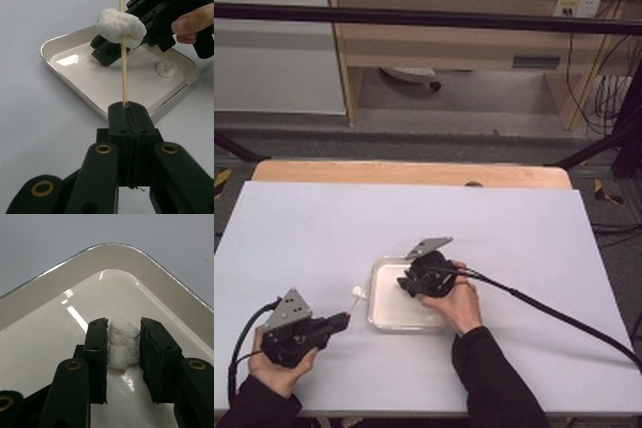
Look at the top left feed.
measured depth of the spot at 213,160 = 17 cm.
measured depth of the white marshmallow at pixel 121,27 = 13 cm.
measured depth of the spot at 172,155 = 7 cm.
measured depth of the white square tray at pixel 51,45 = 23 cm.
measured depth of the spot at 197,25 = 18 cm.
